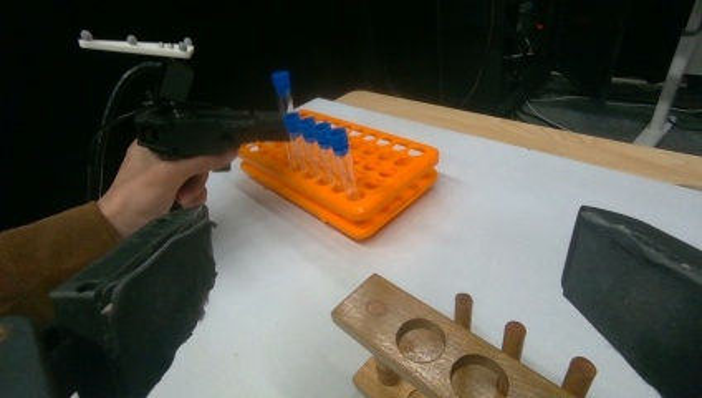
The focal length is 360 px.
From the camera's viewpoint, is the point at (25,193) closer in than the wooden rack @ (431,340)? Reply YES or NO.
NO
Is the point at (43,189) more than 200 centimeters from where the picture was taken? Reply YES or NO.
NO
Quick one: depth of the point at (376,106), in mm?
648
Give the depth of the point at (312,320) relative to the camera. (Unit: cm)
28.8
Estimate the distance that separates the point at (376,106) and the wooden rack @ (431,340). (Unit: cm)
52.9
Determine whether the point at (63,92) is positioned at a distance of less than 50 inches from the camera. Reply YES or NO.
YES
